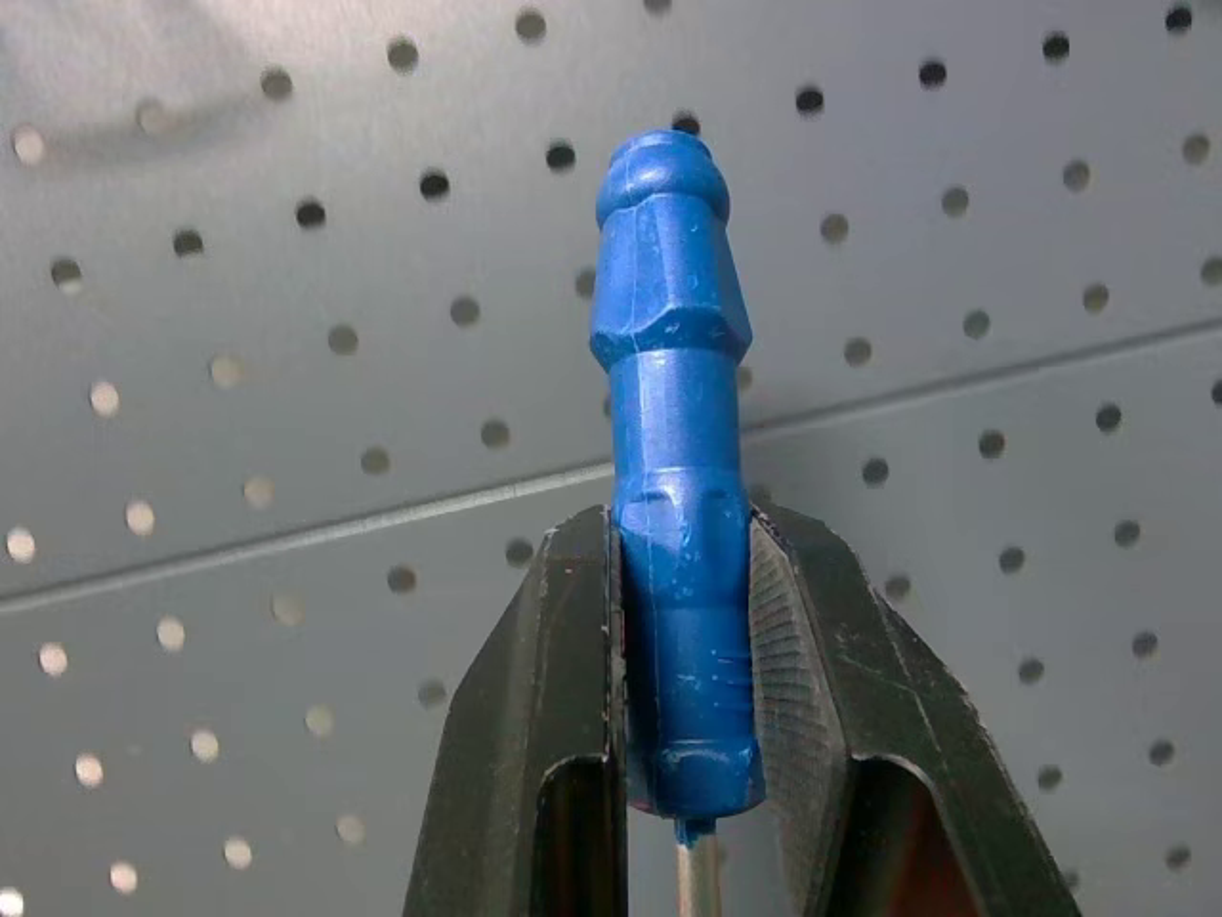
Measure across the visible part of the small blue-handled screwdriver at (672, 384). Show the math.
True size ≈ 9.1 cm
Edges: (665, 130), (685, 820)
Size in the image = sqrt((685 - 665)^2 + (820 - 130)^2) = 690 px
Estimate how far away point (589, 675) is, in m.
0.065
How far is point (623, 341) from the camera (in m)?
0.099
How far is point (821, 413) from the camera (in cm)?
18.3
